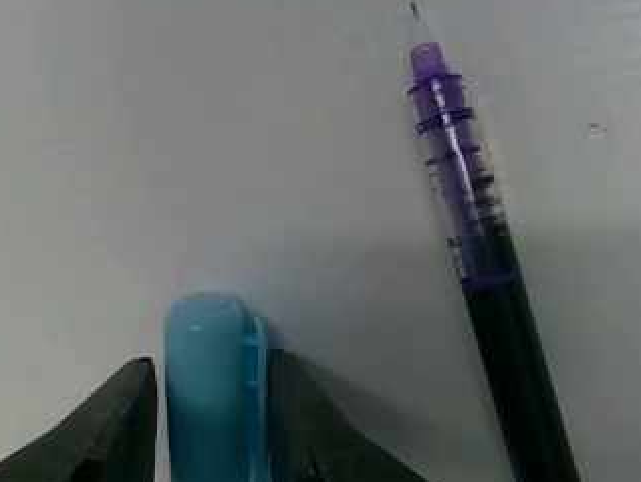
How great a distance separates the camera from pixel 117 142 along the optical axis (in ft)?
0.525

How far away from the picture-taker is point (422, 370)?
0.452 ft

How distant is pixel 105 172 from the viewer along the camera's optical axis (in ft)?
0.531

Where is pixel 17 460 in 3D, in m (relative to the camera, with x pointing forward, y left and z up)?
(0.093, 0.037, -0.027)

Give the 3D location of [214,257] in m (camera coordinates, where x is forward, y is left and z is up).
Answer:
(0.153, 0.021, -0.003)

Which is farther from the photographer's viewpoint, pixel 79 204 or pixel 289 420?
pixel 79 204

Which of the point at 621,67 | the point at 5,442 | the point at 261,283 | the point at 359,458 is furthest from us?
the point at 5,442

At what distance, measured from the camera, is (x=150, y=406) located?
0.139 m

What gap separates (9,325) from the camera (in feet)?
0.574

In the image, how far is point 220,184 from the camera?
0.151m

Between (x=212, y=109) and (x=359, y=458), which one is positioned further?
(x=212, y=109)

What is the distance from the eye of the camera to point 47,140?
0.167m

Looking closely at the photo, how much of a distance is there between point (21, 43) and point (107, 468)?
104mm

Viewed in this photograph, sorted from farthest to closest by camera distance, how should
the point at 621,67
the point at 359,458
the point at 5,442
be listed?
the point at 5,442
the point at 621,67
the point at 359,458

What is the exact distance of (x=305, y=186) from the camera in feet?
0.474

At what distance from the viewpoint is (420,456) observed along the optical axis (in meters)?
0.139

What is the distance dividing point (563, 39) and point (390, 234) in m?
0.041

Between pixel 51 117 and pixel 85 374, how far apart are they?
0.055 metres

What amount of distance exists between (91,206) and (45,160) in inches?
0.62

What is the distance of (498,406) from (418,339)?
0.018 m

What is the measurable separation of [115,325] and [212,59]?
5.8cm

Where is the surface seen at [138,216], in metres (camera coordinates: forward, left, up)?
(0.159, 0.037, 0.005)

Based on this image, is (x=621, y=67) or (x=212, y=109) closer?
(x=621, y=67)
